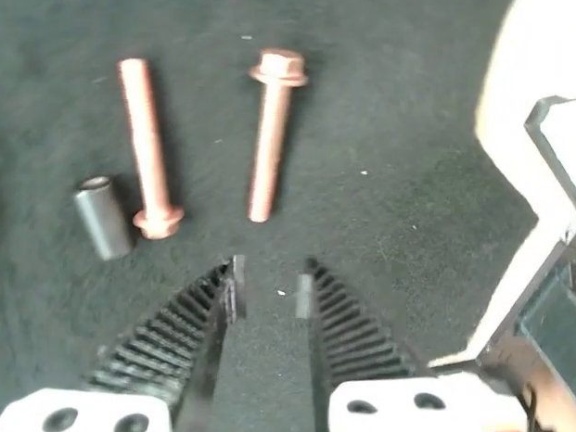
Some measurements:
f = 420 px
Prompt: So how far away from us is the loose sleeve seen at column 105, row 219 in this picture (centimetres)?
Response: Roughly 18.6 centimetres

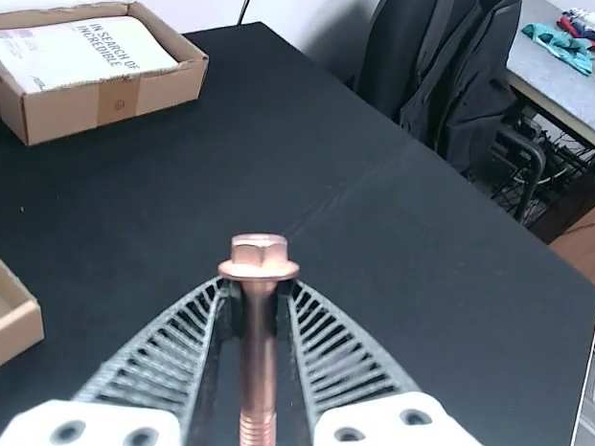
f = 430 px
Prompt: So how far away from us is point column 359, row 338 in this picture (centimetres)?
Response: Roughly 10.0 centimetres

